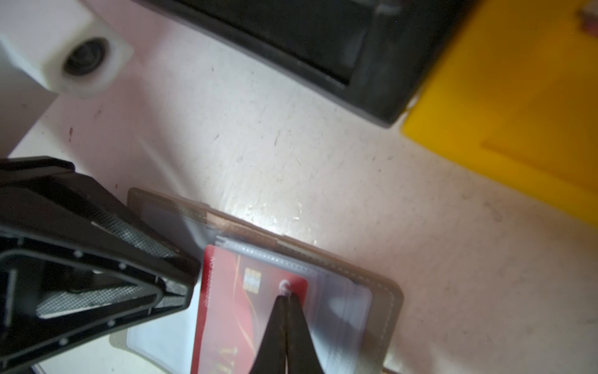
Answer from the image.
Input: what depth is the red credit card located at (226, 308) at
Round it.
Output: 11 centimeters
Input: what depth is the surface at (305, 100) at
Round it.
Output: 9 centimeters
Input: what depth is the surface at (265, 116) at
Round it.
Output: 10 centimeters
